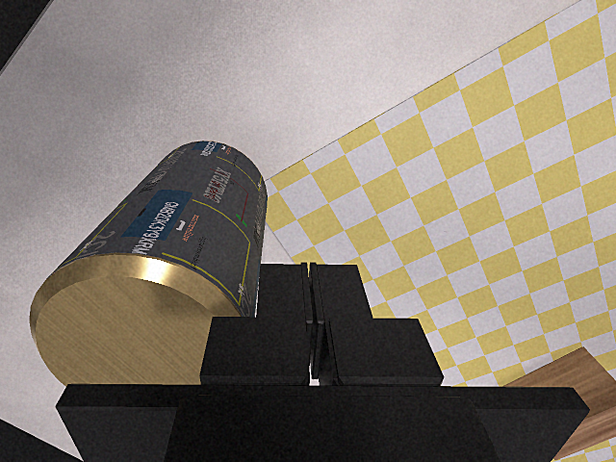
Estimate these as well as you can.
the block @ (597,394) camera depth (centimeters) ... 26.0
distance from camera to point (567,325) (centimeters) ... 27.5
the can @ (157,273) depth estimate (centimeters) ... 9.1
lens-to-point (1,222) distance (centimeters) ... 21.2
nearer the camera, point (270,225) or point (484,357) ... point (270,225)
